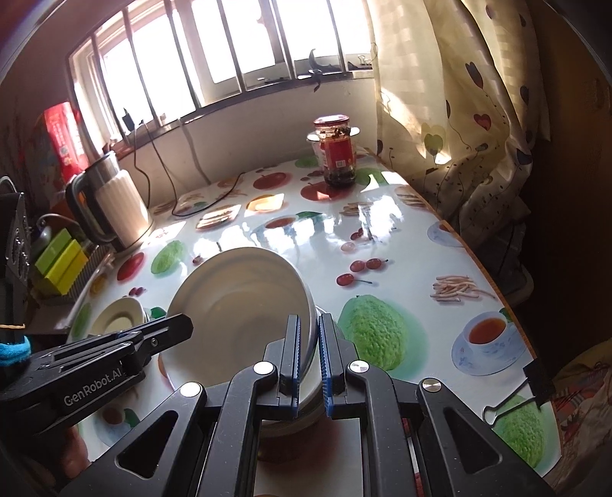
Of the spot at pixel x=242, y=236 and the spot at pixel x=454, y=287, which has the smaller depth?
Answer:
spot at pixel x=454, y=287
Quick one: depth of the spot at pixel x=168, y=150, in metres? Leave out the unit.
Answer:
0.569
which is nearer, the spot at pixel x=134, y=356 or the spot at pixel x=329, y=221
Answer:
spot at pixel x=134, y=356
Please report the distance between the lens and the spot at pixel x=356, y=397. Give it in metres. Leave out the unit.
Answer:
0.067
What is the depth value of the spot at pixel x=476, y=405, in metres? Leave out the unit.
Answer:
0.135
distance the spot at pixel x=329, y=221 and the spot at pixel x=454, y=287
Give it in metres. Leave out the unit.
Answer:
0.210
